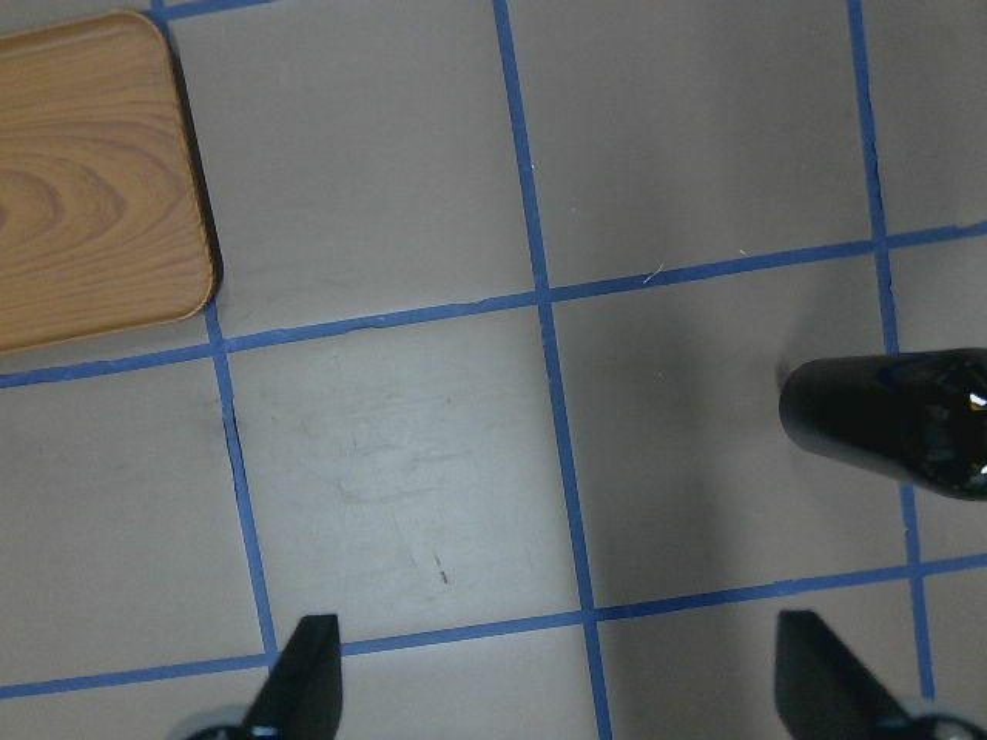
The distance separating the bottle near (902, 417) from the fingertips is 261 millimetres.
